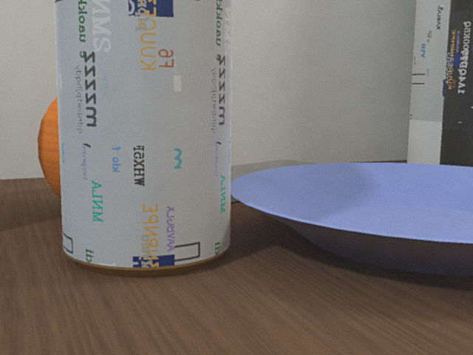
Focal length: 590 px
> Which one's further back, pixel column 103, row 195 or pixel column 43, row 194?
Pixel column 43, row 194.
> Which one's further back, pixel column 343, row 251 or pixel column 389, row 0?
Pixel column 389, row 0.
> Which one's further back, pixel column 29, row 88 or pixel column 308, row 98?
Pixel column 308, row 98.
> How long would a straight line from pixel column 308, row 98 to pixel column 386, row 73 be?
Roughly 0.081 meters.
> Measure the straight-line distance from pixel column 43, row 194 to pixel column 343, row 251.
Roughly 0.205 meters.
